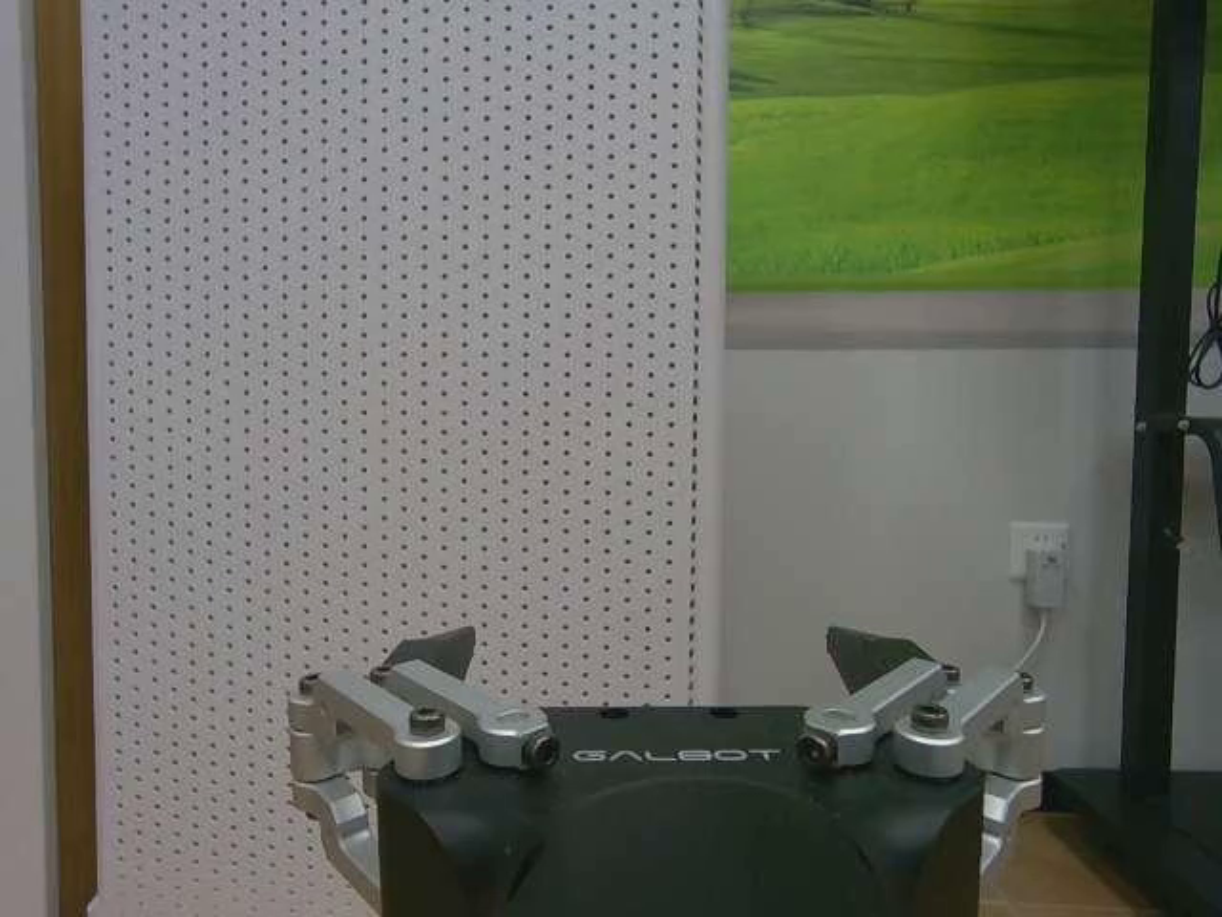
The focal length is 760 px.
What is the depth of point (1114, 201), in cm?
107.5
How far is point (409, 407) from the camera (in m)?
0.625
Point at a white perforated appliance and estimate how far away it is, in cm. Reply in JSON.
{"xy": [384, 383], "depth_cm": 62.6}
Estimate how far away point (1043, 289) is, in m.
1.090
